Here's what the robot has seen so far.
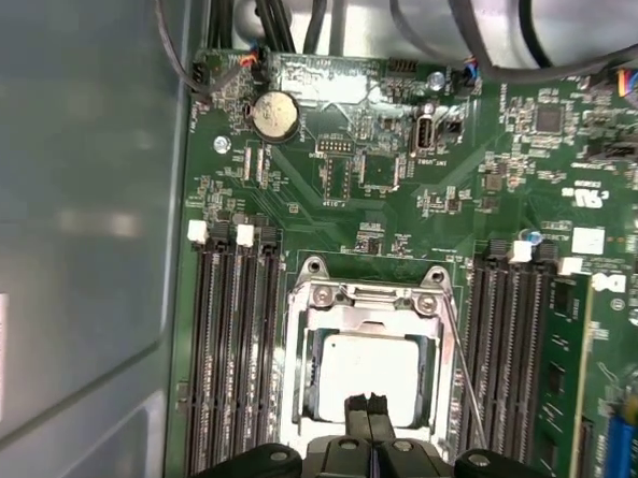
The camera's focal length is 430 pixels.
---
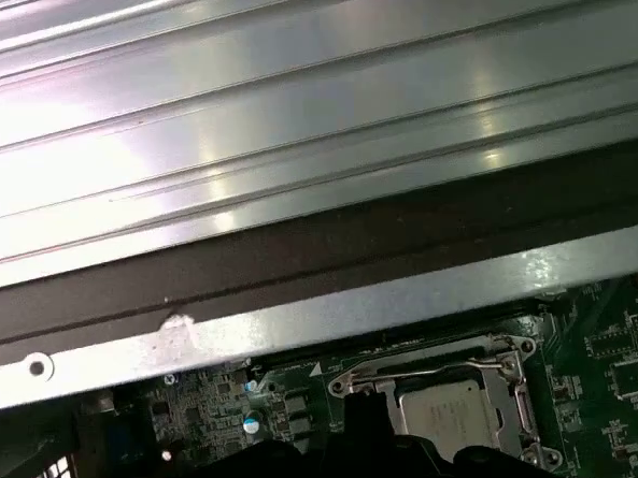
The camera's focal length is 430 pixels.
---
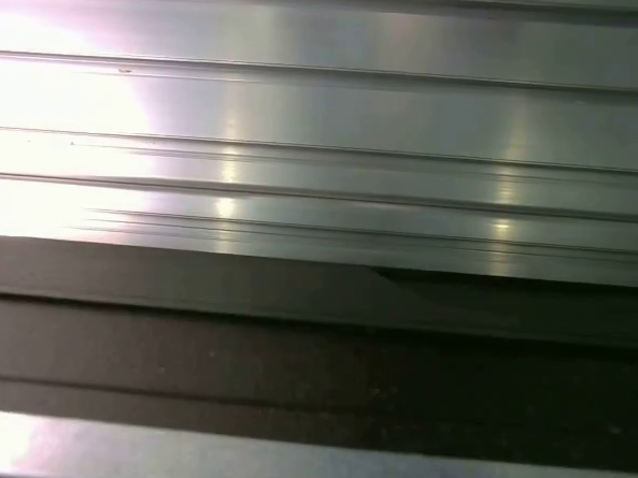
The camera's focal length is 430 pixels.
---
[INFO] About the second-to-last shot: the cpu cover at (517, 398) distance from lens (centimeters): 19.9
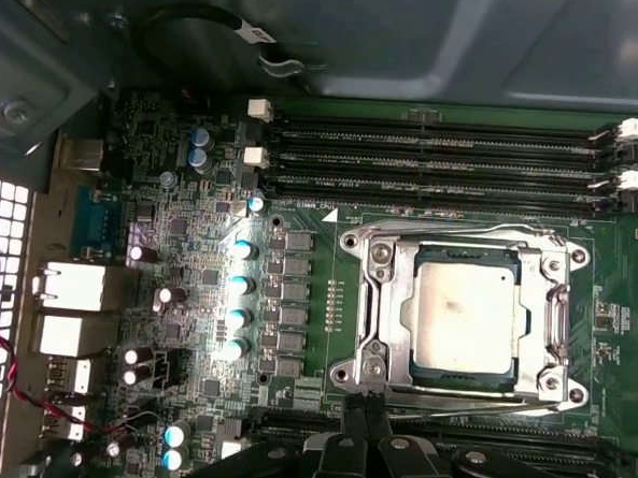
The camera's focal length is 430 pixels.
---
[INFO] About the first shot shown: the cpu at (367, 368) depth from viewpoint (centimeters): 18.6
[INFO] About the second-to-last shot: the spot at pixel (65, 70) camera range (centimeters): 21.8
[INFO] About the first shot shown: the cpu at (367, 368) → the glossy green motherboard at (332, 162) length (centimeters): 9.3
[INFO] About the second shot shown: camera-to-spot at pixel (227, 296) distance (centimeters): 6.3
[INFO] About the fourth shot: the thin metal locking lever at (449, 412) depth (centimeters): 17.0
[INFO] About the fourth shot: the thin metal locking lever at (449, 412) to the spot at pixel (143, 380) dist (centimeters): 12.6
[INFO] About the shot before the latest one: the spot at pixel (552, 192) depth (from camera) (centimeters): 21.7
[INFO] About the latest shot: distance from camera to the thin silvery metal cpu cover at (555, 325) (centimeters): 16.7
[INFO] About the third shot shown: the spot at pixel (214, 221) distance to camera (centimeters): 23.5
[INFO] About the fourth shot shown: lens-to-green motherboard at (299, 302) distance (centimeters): 17.8
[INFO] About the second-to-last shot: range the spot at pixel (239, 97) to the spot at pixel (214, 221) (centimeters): 6.7
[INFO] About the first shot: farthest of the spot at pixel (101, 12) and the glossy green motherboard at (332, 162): glossy green motherboard at (332, 162)
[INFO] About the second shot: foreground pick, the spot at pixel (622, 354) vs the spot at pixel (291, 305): spot at pixel (291, 305)
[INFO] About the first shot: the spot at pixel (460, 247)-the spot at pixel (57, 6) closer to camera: spot at pixel (57, 6)
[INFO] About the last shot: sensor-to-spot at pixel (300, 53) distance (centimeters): 16.4
